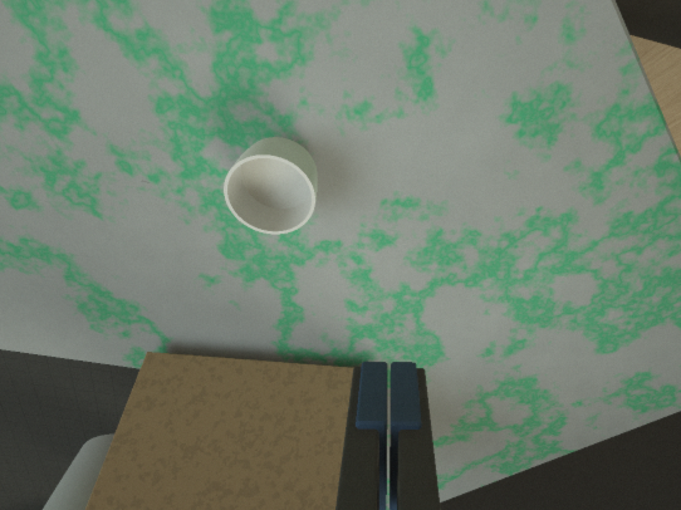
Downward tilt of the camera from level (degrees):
53
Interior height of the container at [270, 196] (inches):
0.7
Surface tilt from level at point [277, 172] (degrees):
0
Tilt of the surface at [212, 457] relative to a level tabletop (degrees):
72
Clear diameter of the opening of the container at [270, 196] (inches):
1.4
